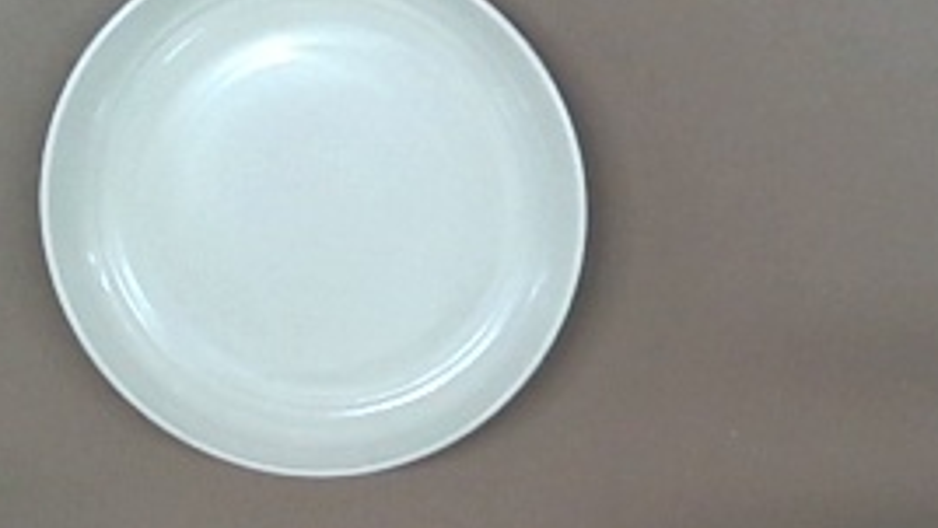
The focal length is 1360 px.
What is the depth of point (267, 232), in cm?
51.5
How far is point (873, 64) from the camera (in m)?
0.502
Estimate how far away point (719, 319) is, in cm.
52.3
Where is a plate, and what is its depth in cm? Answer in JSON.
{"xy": [320, 183], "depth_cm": 51.1}
